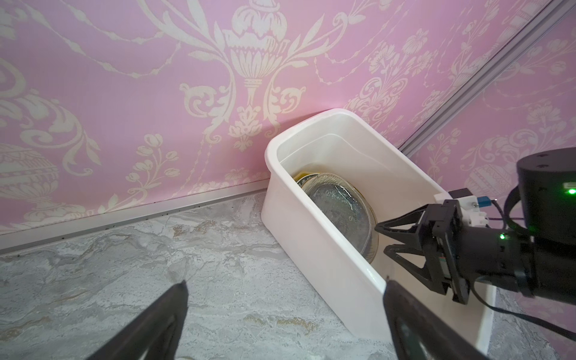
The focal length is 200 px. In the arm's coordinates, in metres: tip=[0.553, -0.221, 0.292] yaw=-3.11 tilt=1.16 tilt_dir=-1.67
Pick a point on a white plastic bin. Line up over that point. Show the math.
White plastic bin: at (333, 143)
Where the gripper would land: (228, 332)
Error right in the image ≈ 0.157 m
Error up in the image ≈ 0.300 m
Image right, in the arm's axes = (cos(yaw), sin(yaw)) = (cos(-3.11), sin(-3.11)) = (-1.000, -0.032)
Image up, in the arm's axes = (-sin(yaw), cos(yaw)) = (0.032, -1.000)
Move = error right × image right + error up × image up = 0.157 × (-1.000, -0.032) + 0.300 × (0.032, -1.000) = (-0.147, -0.305) m
Goal = tip + move = (0.553, -0.221) + (-0.147, -0.305) = (0.406, -0.526) m
Distance to move = √((-0.147)² + (-0.305)²) = 0.339 m
Lined up before moving (within 0.02 m)? 0.339 ≥ 0.02, so no
